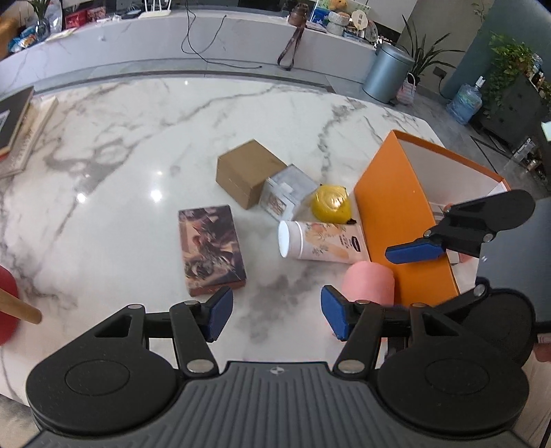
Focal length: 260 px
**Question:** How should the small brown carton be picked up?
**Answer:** Grip it gently by two opposite sides so the cardboard isn't crushed.

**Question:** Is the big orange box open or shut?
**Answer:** Open at the top

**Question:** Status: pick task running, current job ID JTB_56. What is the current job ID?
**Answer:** The current job ID is JTB_56.

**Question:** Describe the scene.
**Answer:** A marble-patterned table holds several small items, including a dark red-brown packet, a brown carton, a small grey box and a yellow object, next to a large orange box. A black gripper reaches in from the lower right, near a pink object. Plants and other household items are visible in the background.

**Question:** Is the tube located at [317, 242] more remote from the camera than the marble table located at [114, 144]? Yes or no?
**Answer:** No.

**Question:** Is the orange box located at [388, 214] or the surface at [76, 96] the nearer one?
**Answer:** The orange box located at [388, 214].

